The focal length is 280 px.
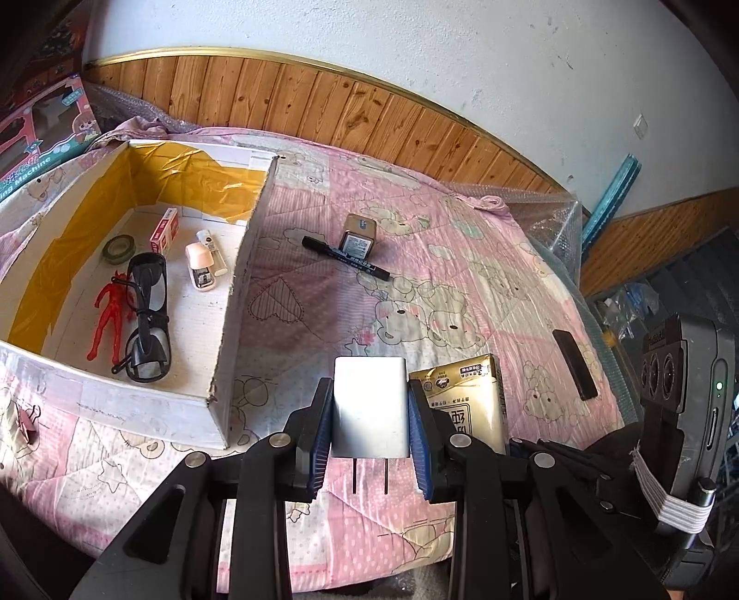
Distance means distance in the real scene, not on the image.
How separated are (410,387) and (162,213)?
419 mm

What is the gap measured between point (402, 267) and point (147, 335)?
1.208 ft

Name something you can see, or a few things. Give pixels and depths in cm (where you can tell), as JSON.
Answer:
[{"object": "small pink box", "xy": [163, 230], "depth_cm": 26.1}, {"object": "white cardboard box", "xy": [239, 276]}, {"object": "black marker", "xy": [347, 258], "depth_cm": 39.5}, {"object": "binder clip", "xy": [25, 423]}, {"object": "pink stapler", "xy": [200, 268], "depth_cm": 26.0}, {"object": "tape roll", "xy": [118, 248]}]

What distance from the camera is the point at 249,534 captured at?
4.3cm

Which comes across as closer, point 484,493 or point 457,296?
point 484,493

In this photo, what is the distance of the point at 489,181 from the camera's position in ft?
2.532

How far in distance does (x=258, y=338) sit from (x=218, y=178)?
0.220 m

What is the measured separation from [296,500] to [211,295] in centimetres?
27.8

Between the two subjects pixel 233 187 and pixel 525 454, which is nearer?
pixel 525 454

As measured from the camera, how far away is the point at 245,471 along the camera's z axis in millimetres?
63

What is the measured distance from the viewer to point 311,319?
1.047 ft

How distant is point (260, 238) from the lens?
36.8 centimetres

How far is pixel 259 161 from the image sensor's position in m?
0.296

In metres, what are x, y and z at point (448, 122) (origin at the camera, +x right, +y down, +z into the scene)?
(0.209, -0.507, 0.611)

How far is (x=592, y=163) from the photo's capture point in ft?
2.276

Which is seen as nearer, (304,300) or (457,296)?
(304,300)

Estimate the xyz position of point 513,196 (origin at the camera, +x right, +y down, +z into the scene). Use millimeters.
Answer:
(479, -388, 801)

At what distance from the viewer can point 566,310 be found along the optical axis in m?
0.632
